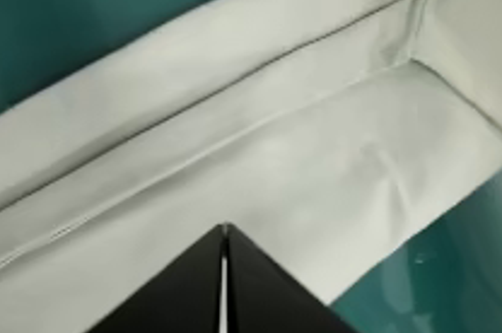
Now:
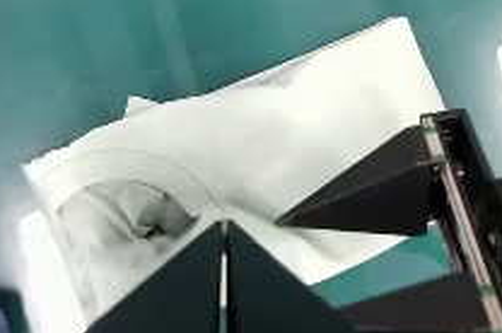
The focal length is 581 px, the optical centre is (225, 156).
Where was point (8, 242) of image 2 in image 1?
out of view
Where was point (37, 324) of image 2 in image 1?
out of view
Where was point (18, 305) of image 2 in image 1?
out of view
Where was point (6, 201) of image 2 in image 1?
out of view
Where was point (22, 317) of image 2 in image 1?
out of view
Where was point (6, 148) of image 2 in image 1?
out of view
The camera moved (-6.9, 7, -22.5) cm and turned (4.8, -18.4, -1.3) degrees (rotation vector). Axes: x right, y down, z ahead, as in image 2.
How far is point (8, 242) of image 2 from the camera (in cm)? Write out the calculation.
Same point in image 1: out of view, so can't triangulate
Depth by eye ~ 44.4 cm
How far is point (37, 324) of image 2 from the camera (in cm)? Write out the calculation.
Same point in image 1: out of view, so can't triangulate
Depth by eye ~ 43.8 cm
